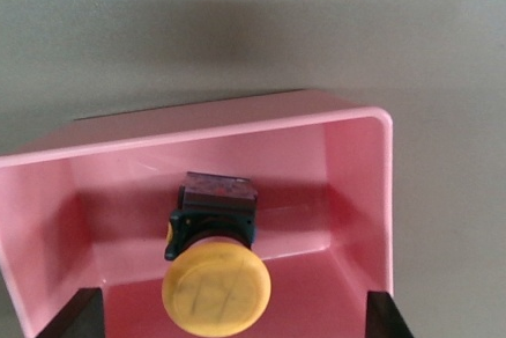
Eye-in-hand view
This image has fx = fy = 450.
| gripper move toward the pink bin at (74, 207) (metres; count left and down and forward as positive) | [+0.082, -0.021, +0.054] |
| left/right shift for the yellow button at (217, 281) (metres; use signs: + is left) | +0.007 |
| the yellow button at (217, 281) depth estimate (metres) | 0.156 |
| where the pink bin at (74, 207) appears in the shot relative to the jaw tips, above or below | above |
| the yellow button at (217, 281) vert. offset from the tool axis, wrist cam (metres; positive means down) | -0.011 |
